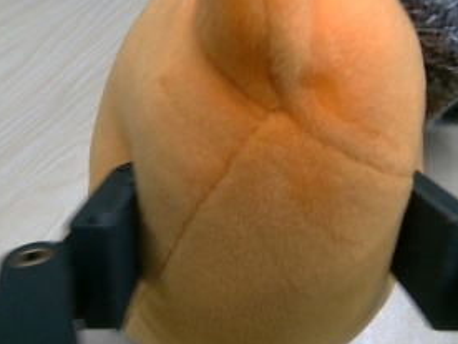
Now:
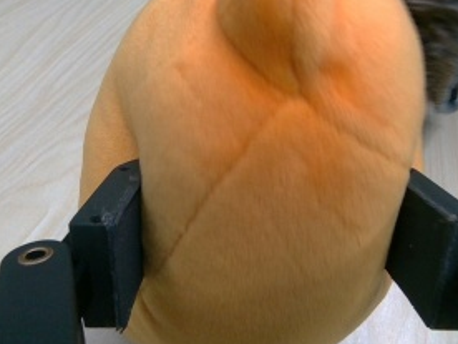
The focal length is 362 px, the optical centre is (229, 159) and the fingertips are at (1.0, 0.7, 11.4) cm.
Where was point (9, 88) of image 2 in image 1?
[27, 88]
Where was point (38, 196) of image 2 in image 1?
[55, 198]
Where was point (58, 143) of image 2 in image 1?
[75, 146]
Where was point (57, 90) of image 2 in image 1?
[74, 92]
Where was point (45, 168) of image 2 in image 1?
[62, 170]
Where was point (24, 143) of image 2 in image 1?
[41, 144]
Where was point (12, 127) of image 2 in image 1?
[30, 126]
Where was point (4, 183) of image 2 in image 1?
[22, 183]
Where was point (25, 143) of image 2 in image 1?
[43, 144]
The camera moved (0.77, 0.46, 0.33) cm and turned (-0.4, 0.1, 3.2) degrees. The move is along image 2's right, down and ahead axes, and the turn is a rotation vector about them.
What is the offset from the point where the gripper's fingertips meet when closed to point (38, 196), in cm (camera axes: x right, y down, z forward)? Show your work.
In image 1: (55, 198)
Lens distortion: small
Without the rotation = (55, 198) rotated by (0.4, -0.1, -3.2) degrees = (57, 205)
Parallax in x = 57 - 38 = 19 px
Pixels from centre = 57 - 229 = -172 px
Depth = (focal length * move right - pixels from centre * move ahead) / parallax = (362 * 0.77 - (-172) * 0.33) / 19 = (278.74 - (-56.76)) / 19 = 335.5 / 19 = 17.7 cm
Right of the camera = (x - centre x) * depth / focal length = (38 - 229) * 17.7 / 362 = -9.3 cm
Down from the camera = (y - centre y) * depth / focal length = (196 - 159) * 17.7 / 362 = 1.8 cm
Offset = (right, down, depth) - fingertips = (-9.3, 1.8, 17.7) - (1.0, 0.7, 11.4) = (-10.3, 1.1, 6.3) cm
Between the fingers? no
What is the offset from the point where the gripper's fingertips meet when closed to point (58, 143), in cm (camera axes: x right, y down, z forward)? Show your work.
In image 1: (75, 146)
Lens distortion: small
Without the rotation = (75, 146) rotated by (0.4, -0.1, -3.2) degrees = (74, 152)
Parallax in x = 74 - 58 = 16 px
Pixels from centre = 74 - 229 = -155 px
Depth = (focal length * move right - pixels from centre * move ahead) / parallax = (362 * 0.77 - (-155) * 0.33) / 16 = (278.74 - (-51.15)) / 16 = 329.89 / 16 = 20.6 cm
Right of the camera = (x - centre x) * depth / focal length = (58 - 229) * 20.6 / 362 = -9.7 cm
Down from the camera = (y - centre y) * depth / focal length = (143 - 159) * 20.6 / 362 = -0.9 cm
Offset = (right, down, depth) - fingertips = (-9.7, -0.9, 20.6) - (1.0, 0.7, 11.4) = (-10.7, -1.6, 9.2) cm
Between the fingers? no
